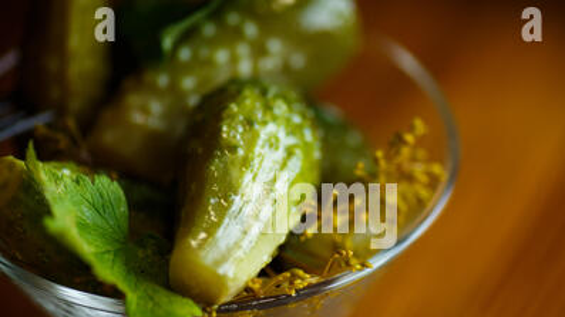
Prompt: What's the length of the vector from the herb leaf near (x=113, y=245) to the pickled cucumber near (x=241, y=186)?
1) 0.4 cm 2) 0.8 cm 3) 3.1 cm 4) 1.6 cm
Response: 3

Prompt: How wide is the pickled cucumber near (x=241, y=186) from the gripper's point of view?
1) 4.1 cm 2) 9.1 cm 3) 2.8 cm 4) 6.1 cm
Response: 3

